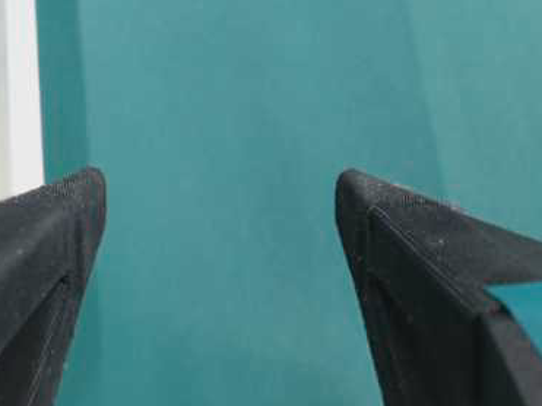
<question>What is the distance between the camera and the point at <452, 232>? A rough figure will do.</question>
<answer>12 centimeters</answer>
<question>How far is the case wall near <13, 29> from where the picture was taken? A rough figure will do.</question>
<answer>31 centimeters</answer>
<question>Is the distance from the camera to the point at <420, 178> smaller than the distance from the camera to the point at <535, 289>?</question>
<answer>no</answer>
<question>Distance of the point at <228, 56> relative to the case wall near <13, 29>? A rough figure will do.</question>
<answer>9 centimeters</answer>
